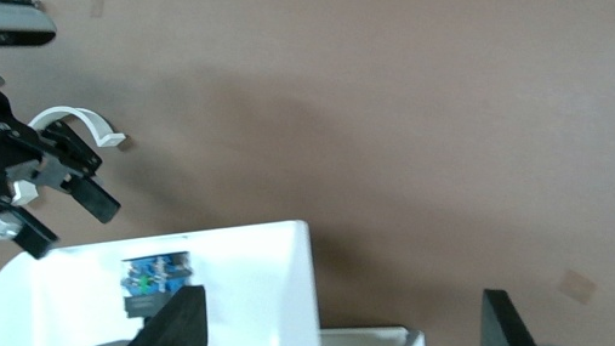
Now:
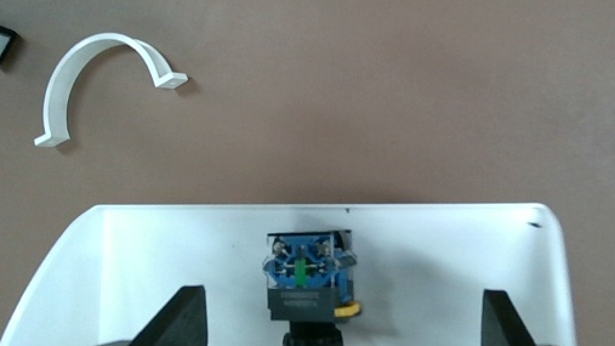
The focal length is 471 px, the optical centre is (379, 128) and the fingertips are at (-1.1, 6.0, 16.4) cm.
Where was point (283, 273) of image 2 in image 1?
[133, 286]
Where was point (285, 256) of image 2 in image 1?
[135, 274]
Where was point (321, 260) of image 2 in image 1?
[155, 274]
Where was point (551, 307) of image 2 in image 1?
[296, 291]
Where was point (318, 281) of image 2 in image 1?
[154, 288]
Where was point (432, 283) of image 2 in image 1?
[241, 283]
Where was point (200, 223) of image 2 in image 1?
[91, 259]
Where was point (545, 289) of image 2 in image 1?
[294, 278]
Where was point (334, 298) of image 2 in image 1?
[164, 299]
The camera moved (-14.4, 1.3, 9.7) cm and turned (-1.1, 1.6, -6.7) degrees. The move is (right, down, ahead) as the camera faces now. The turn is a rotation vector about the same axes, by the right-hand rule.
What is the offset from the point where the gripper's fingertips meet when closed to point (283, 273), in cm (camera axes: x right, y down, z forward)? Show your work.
In image 1: (133, 286)
Lens distortion: small
With the camera's turn undone = (133, 286) rotated by (1.1, -1.6, 6.7) degrees = (101, 248)
Shift in x = 101 - 283 = -182 px
Pixels from centre = 101 - 379 = -278 px
Depth = (focal length * move right - pixels from centre * move ahead) / shift = (471 * (-14.4) - (-278) * 9.7) / (-182) = (-6782.4 - (-2696.6)) / (-182) = -4085.8 / (-182) = 22.4 cm
Right of the camera = (x - centre x) * depth / focal length = (283 - 379) * 22.4 / 471 = -4.6 cm
Down from the camera = (y - centre y) * depth / focal length = (273 - 128) * 22.4 / 471 = 6.9 cm
Offset = (right, down, depth) - fingertips = (-4.6, 6.9, 22.4) - (-1.1, 6.0, 16.4) = (-3.5, 0.9, 6.0) cm
Between the fingers? no
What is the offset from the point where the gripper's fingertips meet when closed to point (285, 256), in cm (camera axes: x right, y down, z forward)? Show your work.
In image 1: (135, 274)
Lens distortion: small
With the camera's turn undone = (135, 274) rotated by (1.1, -1.6, 6.7) degrees = (104, 236)
Shift in x = 104 - 285 = -181 px
Pixels from centre = 104 - 379 = -275 px
Depth = (focal length * move right - pixels from centre * move ahead) / shift = (471 * (-14.4) - (-275) * 9.7) / (-181) = (-6782.4 - (-2667.5)) / (-181) = -4114.9 / (-181) = 22.7 cm
Right of the camera = (x - centre x) * depth / focal length = (285 - 379) * 22.7 / 471 = -4.5 cm
Down from the camera = (y - centre y) * depth / focal length = (256 - 128) * 22.7 / 471 = 6.2 cm
Offset = (right, down, depth) - fingertips = (-4.5, 6.2, 22.7) - (-1.1, 6.0, 16.4) = (-3.4, 0.2, 6.3) cm
Between the fingers? no
